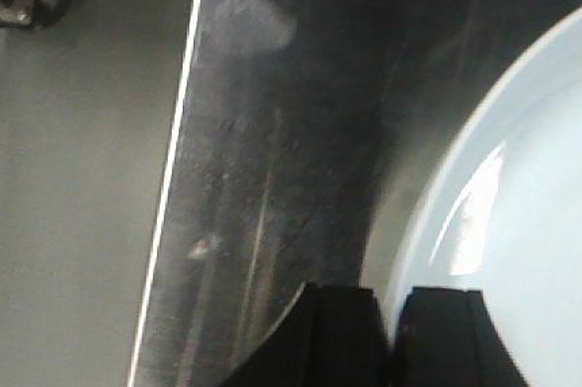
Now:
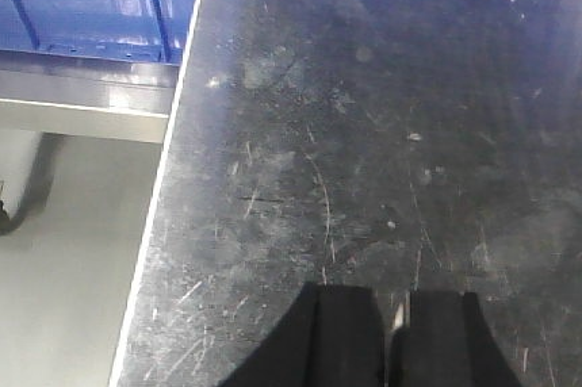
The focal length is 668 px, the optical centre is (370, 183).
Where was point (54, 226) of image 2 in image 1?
[98, 22]
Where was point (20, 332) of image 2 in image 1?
[75, 134]
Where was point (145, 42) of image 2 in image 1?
out of view
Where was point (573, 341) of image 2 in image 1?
out of view
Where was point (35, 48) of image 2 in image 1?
out of view
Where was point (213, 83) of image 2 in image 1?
[213, 247]
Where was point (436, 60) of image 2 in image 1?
hidden
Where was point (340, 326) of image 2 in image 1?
on the gripper
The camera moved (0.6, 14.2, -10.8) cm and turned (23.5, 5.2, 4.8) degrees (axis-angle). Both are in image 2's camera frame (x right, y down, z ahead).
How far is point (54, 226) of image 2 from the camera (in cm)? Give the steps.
In image 1: (98, 22)
Lens distortion: small
Without the rotation = (98, 22) rotated by (-23.5, -5.2, -4.8) degrees = (25, 326)
Parallax in y = 326 - 226 = 100 px
Pixels from centre = 326 - 183 = 143 px
Depth = (focal length * move down - pixels from centre * move ahead) / parallax = (668 * 14.2 - 143 * (-10.8)) / 100 = (9485.6 - (-1544.4)) / 100 = 11030 / 100 = 110.3 cm
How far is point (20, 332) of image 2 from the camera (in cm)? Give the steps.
In image 1: (75, 134)
Lens distortion: small
Without the rotation = (75, 134) rotated by (-23.5, -5.2, -4.8) degrees = (-15, 453)
Parallax in y = 453 - 332 = 121 px
Pixels from centre = 453 - 183 = 270 px
Depth = (focal length * move down - pixels from centre * move ahead) / parallax = (668 * 14.2 - 270 * (-10.8)) / 121 = (9485.6 - (-2916)) / 121 = 12401.6 / 121 = 102.5 cm
